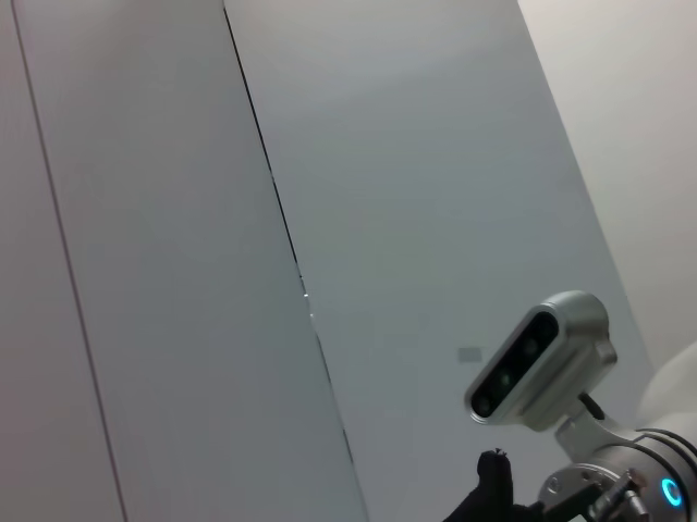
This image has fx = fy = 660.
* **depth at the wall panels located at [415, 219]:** 0.934 metres.
